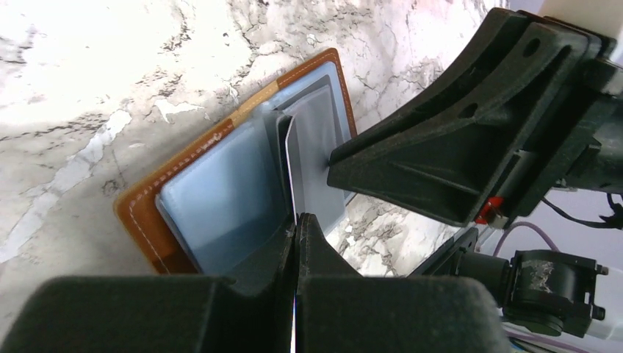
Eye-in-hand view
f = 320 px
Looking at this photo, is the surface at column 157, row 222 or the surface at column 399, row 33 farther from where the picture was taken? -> The surface at column 399, row 33
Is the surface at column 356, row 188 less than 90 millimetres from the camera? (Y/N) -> N
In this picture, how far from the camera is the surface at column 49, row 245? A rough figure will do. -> ~107 millimetres
